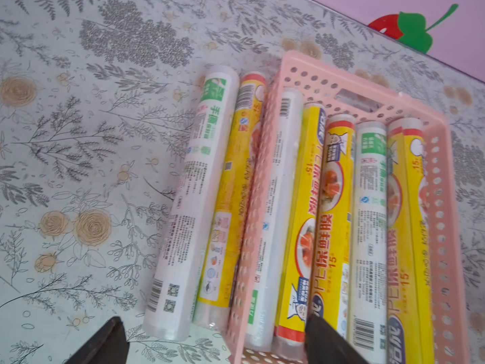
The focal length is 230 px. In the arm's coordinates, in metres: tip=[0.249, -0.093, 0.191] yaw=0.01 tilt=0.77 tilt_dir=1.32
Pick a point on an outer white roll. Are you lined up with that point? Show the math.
Outer white roll: at (174, 290)
Spot straight below the gripper: (187, 286)
Error right in the image: about -0.012 m
Error up in the image: about -0.002 m
Image right, in the arm's axes = (cos(yaw), sin(yaw)) = (cos(0.01), sin(0.01)) = (1.000, 0.010)
Image up, in the arm's axes = (-sin(yaw), cos(yaw)) = (-0.010, 1.000)
Move = error right * image right + error up * image up = -0.012 * (1.000, 0.010) + (-0.002) * (-0.010, 1.000) = (-0.012, -0.002) m
Target = tip + move = (0.249, -0.093) + (-0.012, -0.002) = (0.237, -0.095) m
Distance to move = sqrt((-0.012)^2 + (-0.002)^2) = 0.012 m
Lined up (within 0.02 m)? 0.012 < 0.02, so yes
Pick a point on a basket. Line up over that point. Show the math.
Basket: at (346, 93)
Spot straight below the gripper: (187, 286)
Error right in the image: about 0.210 m
Error up in the image: about 0.231 m
Image right, in the arm's axes = (cos(yaw), sin(yaw)) = (cos(0.01), sin(0.01)) = (1.000, 0.010)
Image up, in the arm's axes = (-sin(yaw), cos(yaw)) = (-0.010, 1.000)
Move = error right * image right + error up * image up = 0.210 * (1.000, 0.010) + 0.231 * (-0.010, 1.000) = (0.208, 0.233) m
Target = tip + move = (0.249, -0.093) + (0.208, 0.233) = (0.457, 0.140) m
Distance to move = sqrt(0.208^2 + 0.233^2) = 0.312 m
Lined up already (within 0.02 m)? 0.312 >= 0.02, so no
